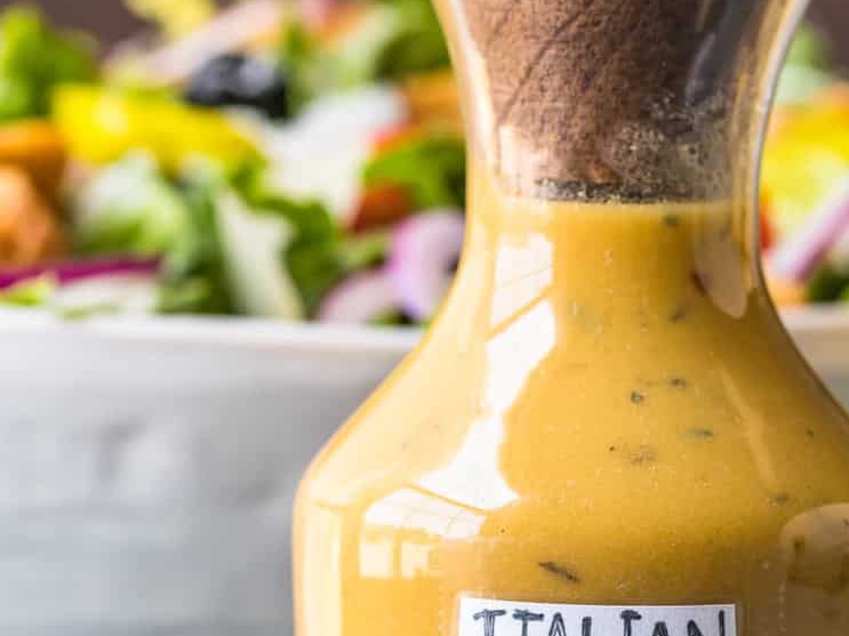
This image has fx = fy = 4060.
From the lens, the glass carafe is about 18.6 inches away.
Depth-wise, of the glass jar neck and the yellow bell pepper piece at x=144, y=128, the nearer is the glass jar neck.
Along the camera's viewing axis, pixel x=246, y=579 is 22.3 inches out.
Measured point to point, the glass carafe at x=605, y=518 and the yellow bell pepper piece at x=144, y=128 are 7.7 inches apart.
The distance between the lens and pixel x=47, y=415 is 21.8 inches.
